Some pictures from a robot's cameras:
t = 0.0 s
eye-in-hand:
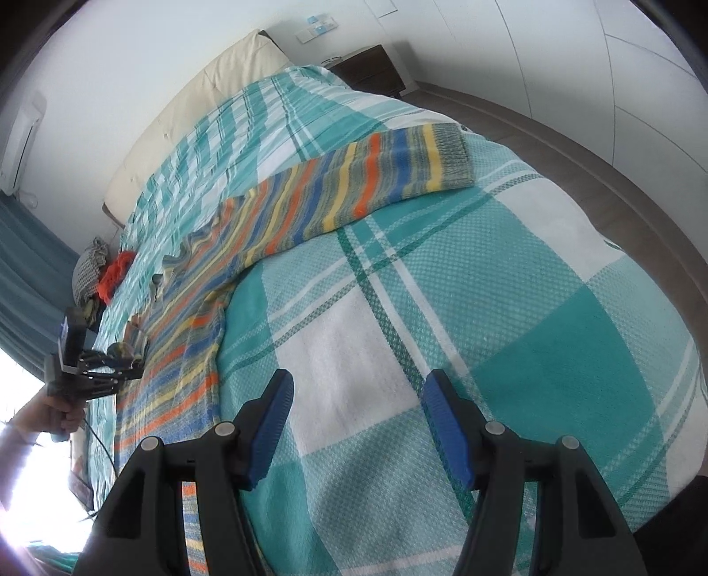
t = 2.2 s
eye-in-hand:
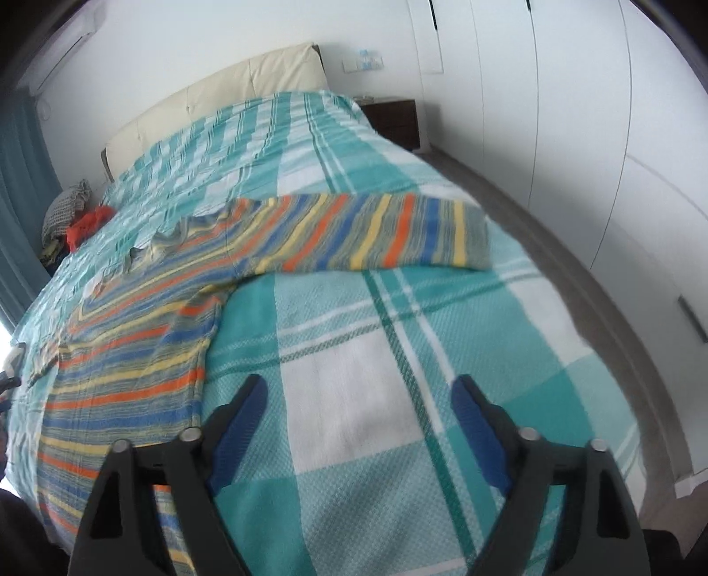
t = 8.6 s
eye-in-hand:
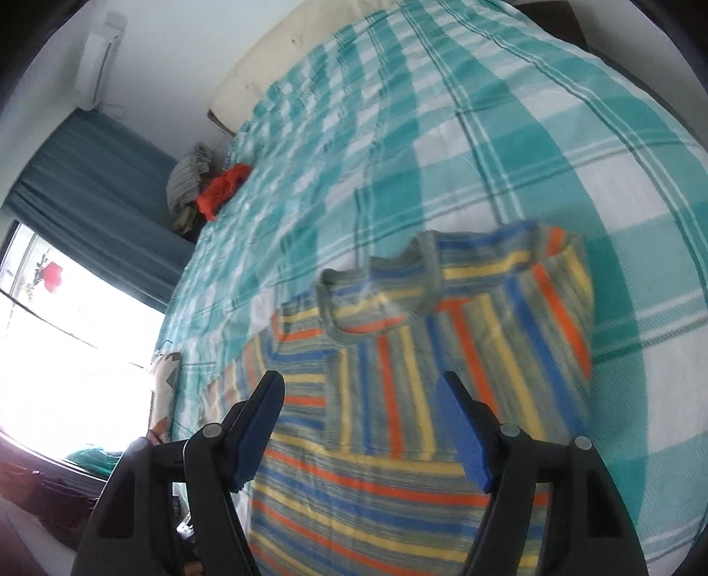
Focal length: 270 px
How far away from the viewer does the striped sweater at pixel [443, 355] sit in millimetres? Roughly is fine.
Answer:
200
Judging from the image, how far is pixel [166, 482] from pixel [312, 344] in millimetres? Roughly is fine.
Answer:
252
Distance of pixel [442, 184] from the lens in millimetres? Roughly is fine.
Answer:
265
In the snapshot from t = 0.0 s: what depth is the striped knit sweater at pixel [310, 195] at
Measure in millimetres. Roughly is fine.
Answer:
229
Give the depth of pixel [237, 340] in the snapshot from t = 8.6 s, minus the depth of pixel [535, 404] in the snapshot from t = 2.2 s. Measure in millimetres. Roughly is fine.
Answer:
327
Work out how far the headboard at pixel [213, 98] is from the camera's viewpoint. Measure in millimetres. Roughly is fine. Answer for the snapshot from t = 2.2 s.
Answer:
1061
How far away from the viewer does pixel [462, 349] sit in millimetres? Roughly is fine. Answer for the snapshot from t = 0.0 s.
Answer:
110
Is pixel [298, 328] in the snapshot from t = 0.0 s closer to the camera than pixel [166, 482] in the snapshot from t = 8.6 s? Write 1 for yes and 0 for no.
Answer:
0
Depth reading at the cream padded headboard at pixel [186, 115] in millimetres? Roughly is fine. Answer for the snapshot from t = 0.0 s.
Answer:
1051
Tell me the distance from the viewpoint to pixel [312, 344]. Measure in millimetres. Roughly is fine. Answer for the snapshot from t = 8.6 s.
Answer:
307
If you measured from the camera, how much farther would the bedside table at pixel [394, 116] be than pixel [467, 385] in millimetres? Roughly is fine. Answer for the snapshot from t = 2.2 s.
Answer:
1128
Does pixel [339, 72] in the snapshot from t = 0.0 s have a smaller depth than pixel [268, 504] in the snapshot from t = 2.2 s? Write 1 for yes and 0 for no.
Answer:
0
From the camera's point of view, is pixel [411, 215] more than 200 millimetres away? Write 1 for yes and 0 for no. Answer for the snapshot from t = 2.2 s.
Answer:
1
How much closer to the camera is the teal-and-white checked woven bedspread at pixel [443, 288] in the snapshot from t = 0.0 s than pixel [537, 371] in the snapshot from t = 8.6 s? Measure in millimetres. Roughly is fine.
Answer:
22
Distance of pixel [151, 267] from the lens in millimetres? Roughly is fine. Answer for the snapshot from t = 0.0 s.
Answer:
501
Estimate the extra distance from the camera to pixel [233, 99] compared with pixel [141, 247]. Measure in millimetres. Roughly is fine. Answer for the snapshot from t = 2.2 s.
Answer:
718
